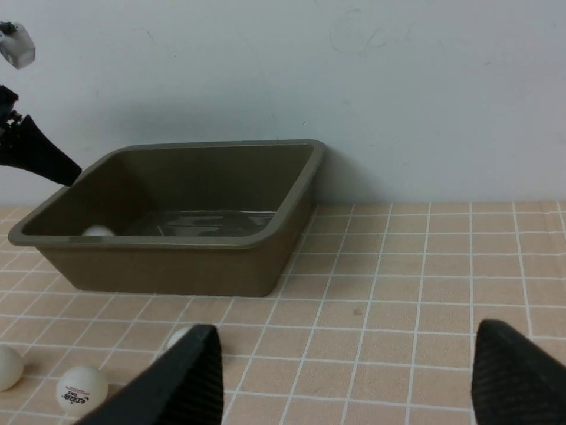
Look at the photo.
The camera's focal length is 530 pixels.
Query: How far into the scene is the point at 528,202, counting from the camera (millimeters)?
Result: 613
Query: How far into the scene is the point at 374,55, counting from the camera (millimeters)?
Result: 586
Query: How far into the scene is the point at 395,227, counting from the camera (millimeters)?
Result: 624
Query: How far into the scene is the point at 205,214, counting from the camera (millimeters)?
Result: 736
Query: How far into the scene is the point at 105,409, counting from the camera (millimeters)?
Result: 83
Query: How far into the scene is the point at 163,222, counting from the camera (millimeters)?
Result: 742
